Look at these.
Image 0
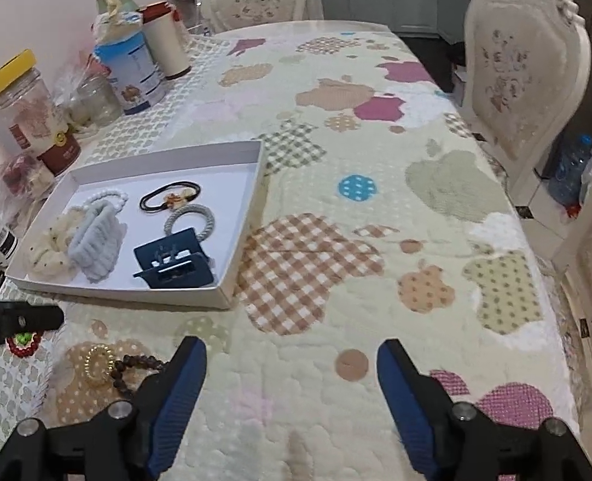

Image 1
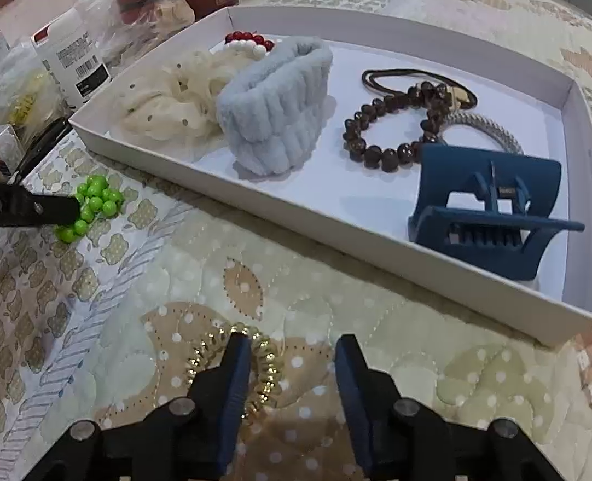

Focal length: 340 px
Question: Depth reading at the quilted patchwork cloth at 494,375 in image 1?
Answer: 10.9 cm

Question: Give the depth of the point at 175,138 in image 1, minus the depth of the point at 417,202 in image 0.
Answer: -14.1 cm

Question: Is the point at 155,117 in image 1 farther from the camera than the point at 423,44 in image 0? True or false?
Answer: False

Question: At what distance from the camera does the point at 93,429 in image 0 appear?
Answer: 6.2 cm

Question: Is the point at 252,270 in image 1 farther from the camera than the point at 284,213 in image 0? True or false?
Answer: False

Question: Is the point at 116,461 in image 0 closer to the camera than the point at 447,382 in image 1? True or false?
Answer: True

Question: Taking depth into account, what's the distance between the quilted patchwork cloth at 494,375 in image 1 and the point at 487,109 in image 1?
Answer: 17.7 cm

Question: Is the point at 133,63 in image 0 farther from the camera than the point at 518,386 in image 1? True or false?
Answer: True

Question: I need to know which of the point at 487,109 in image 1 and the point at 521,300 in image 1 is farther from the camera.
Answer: The point at 487,109 in image 1

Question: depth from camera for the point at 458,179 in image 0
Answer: 34.6 cm

